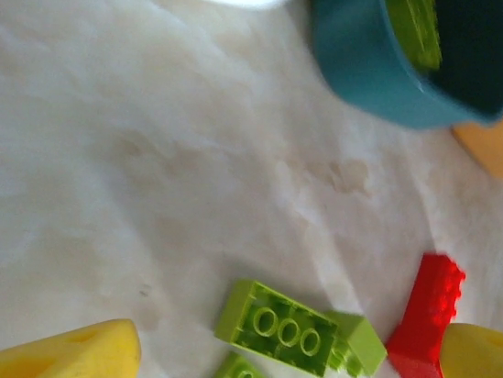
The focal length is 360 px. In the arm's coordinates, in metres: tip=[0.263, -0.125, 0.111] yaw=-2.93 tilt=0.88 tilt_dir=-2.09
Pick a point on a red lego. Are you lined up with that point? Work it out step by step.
Red lego: pixel (414, 345)
Where the gripper would land if it went straight down: (159, 306)
Error right in the picture ≈ 0.167 m
Error up in the picture ≈ -0.034 m
Picture right, in the arm's axes = (cos(yaw), sin(yaw)) = (cos(-2.93), sin(-2.93)) = (-0.978, -0.210)
Picture up, in the arm's axes = (-sin(yaw), cos(yaw)) = (0.210, -0.978)
Move = error right * picture right + error up * picture up = 0.167 * (-0.978, -0.210) + (-0.034) * (0.210, -0.978) = (-0.170, -0.002) m
New position = tip + move = (0.263, -0.125) + (-0.170, -0.002) = (0.093, -0.127) m
Length of the move = sqrt((-0.170)^2 + (-0.002)^2) = 0.170 m
Lined up (within 0.02 m)? 0.170 >= 0.02, so no
